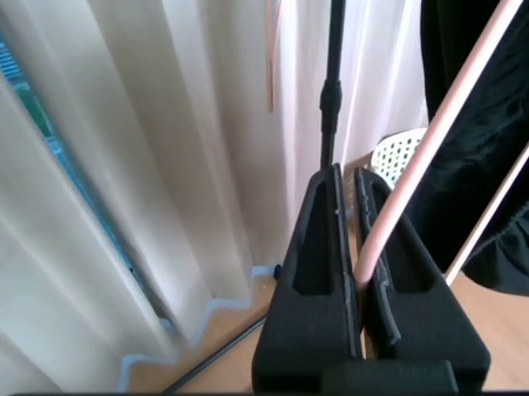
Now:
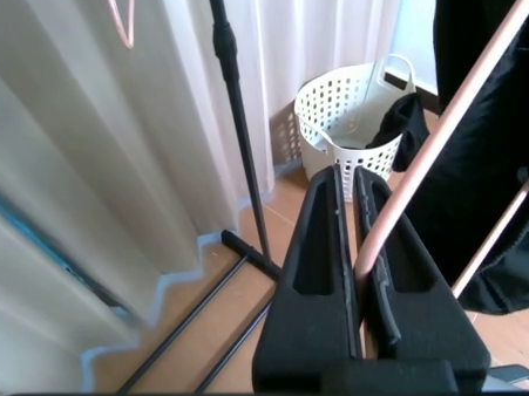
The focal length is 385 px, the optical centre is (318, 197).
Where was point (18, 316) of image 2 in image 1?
[81, 310]
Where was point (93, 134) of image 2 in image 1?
[188, 156]
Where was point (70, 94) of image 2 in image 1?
[179, 119]
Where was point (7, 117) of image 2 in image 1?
[123, 131]
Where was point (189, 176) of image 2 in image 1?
[259, 207]
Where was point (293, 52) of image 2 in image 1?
[381, 107]
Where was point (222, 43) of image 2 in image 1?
[329, 98]
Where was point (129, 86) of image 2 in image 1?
[228, 118]
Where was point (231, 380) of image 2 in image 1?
out of view
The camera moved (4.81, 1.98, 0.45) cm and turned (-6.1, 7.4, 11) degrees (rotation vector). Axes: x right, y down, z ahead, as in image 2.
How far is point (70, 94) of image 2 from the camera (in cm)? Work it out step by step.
In image 1: (179, 119)
Lens distortion: small
Corrected for the turn = (179, 119) rotated by (6.1, -7.4, -11) degrees = (98, 105)
Shift in x = 98 - 70 = 28 px
Pixels from centre = 98 - 318 = -220 px
Depth = (focal length * move right - pixels from centre * move ahead) / shift = (385 * 4.81 - (-220) * 0.45) / 28 = (1851.85 - (-99)) / 28 = 1950.85 / 28 = 69.7 cm
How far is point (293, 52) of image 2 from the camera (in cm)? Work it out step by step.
In image 1: (381, 107)
Lens distortion: small
Corrected for the turn = (381, 107) rotated by (6.1, -7.4, -11) degrees = (310, 58)
Shift in x = 310 - 293 = 17 px
Pixels from centre = 310 - 318 = -8 px
Depth = (focal length * move right - pixels from centre * move ahead) / shift = (385 * 4.81 - (-8) * 0.45) / 17 = (1851.85 - (-3.6)) / 17 = 1855.45 / 17 = 109.1 cm
